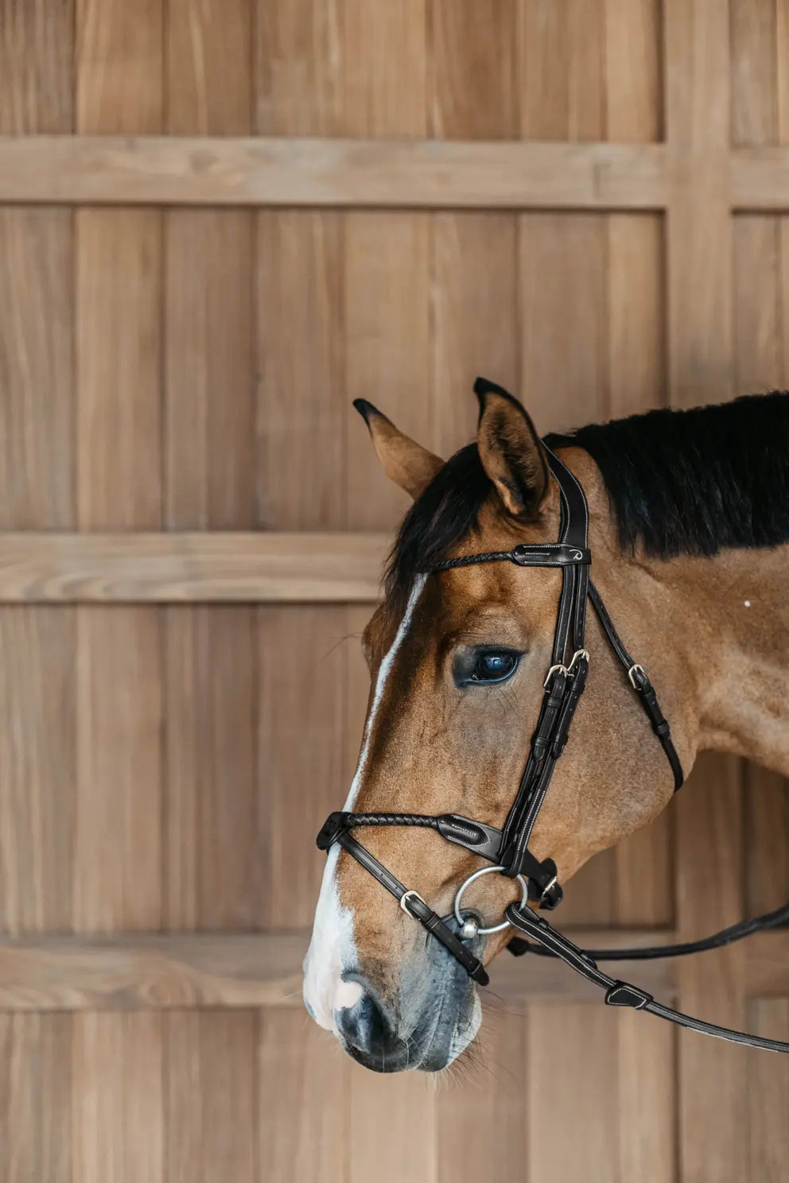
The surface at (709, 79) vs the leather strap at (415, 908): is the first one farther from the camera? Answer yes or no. Yes.
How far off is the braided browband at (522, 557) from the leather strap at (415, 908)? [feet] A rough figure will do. Approximately 1 foot.
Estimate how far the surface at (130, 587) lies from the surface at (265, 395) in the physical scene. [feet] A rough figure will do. Looks like 1 foot.
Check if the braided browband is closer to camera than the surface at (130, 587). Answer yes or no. Yes.
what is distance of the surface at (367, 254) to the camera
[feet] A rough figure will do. 5 feet, roughly.
